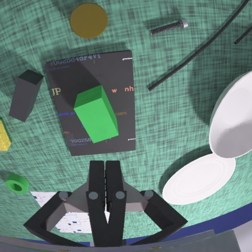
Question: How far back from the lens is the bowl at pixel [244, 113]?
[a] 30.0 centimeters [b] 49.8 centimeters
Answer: [a] 30.0 centimeters

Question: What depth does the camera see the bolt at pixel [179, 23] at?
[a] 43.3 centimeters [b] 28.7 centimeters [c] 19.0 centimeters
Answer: [c] 19.0 centimeters

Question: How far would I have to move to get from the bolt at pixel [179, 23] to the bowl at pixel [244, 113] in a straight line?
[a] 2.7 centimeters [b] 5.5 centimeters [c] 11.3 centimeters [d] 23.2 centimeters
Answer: [d] 23.2 centimeters

